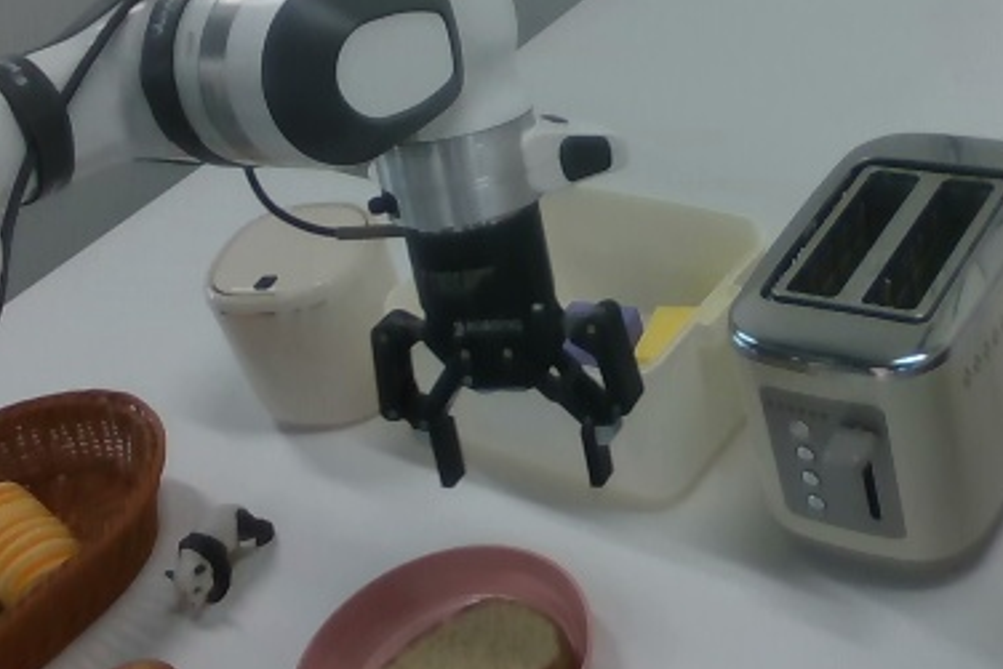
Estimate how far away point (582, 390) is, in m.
0.900
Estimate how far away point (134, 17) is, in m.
0.780
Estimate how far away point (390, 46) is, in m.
0.744
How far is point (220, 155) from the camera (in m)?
0.785
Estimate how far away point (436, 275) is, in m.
0.849
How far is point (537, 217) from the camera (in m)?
0.863
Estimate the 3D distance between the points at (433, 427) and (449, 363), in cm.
5.1
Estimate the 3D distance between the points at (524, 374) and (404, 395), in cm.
8.3
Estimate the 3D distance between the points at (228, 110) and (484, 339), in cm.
21.0
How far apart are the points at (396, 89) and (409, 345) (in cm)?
20.6
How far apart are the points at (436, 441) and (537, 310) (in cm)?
10.9
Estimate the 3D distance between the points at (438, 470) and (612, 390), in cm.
12.5
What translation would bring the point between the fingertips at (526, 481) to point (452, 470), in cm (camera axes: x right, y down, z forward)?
-4.3, -0.5, 0.7
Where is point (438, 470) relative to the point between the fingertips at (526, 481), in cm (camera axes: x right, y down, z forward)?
-5.0, -0.6, 0.2
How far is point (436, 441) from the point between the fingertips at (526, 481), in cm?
5.6
